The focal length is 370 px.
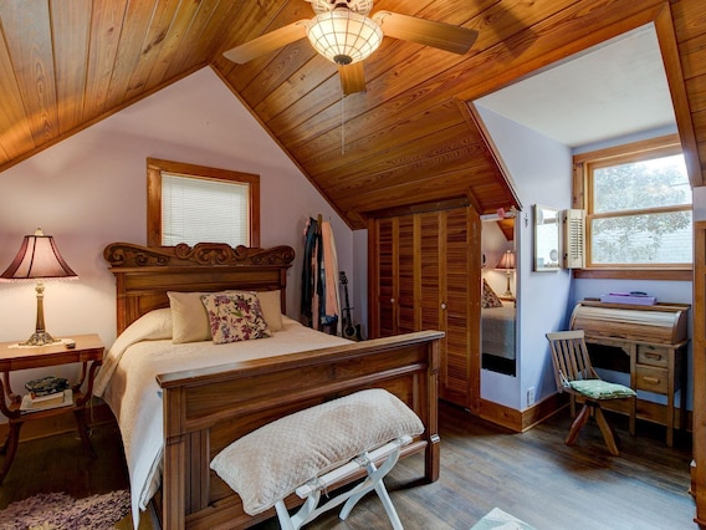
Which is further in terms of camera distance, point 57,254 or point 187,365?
point 57,254

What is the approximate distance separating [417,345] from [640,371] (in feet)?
6.55

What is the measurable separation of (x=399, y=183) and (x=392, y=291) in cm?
119

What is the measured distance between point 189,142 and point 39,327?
1.87 meters

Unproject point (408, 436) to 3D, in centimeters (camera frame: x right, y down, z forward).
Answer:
(26, 81, 174)

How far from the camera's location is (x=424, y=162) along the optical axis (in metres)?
3.05

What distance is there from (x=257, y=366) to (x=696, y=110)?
2.48 metres

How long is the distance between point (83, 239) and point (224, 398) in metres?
2.16

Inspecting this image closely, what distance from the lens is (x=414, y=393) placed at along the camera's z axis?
2.29 meters

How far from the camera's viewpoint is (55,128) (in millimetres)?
2563

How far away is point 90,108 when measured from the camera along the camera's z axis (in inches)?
104

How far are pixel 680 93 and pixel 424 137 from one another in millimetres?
1459

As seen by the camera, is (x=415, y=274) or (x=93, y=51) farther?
(x=415, y=274)

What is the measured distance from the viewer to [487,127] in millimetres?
2602

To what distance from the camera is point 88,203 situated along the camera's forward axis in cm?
288

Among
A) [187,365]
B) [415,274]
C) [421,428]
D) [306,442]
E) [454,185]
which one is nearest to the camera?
[306,442]

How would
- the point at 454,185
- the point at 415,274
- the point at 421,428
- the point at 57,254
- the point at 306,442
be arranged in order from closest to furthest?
the point at 306,442
the point at 421,428
the point at 57,254
the point at 454,185
the point at 415,274

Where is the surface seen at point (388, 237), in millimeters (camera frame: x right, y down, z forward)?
(389, -308, 4034)

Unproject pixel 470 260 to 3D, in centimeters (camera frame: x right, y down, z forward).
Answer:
(103, -4, 322)

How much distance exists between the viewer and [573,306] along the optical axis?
353cm

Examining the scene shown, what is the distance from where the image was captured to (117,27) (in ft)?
5.78

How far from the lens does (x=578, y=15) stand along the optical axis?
1659 millimetres

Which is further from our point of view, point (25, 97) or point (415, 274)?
point (415, 274)
